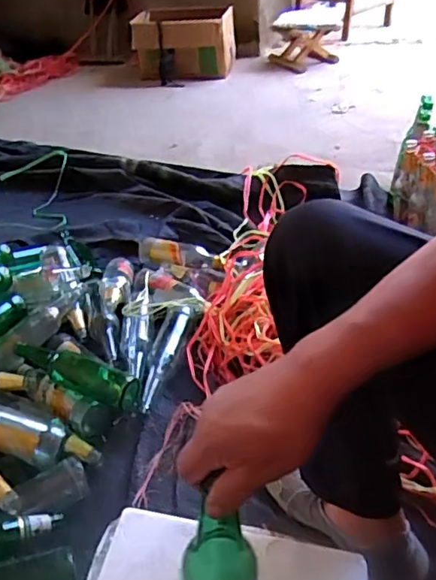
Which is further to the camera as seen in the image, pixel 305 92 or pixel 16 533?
pixel 305 92

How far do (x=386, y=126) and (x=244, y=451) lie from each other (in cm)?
164.5

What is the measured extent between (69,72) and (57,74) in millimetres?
70

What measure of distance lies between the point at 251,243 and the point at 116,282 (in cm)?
32.3

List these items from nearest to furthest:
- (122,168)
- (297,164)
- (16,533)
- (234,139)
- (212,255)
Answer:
(16,533) → (212,255) → (297,164) → (122,168) → (234,139)

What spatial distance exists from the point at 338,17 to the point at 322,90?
0.603m

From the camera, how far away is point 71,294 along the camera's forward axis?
111.7 centimetres

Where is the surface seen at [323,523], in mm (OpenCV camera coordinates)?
(149, 331, 778)

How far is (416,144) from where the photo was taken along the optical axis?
3.881 feet

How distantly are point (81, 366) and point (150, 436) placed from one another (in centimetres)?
18.5

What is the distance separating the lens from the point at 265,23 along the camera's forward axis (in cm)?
242.4

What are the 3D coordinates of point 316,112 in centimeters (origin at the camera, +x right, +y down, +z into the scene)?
(36.6, -66.4, 198.0)

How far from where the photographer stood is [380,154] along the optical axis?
5.382ft

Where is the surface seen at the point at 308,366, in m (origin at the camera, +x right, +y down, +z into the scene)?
(0.066, 0.056, 0.398)

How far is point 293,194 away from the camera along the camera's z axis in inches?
56.11

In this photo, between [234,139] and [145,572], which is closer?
[145,572]

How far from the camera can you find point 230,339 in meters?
1.030

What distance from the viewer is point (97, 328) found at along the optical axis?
110.7cm

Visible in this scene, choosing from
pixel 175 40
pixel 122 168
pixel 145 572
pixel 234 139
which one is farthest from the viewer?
pixel 175 40

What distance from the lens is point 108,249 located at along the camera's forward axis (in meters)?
1.365

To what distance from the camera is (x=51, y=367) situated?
97.5 centimetres

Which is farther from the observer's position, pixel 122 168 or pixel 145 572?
pixel 122 168

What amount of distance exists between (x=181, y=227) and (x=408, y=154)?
0.566 metres
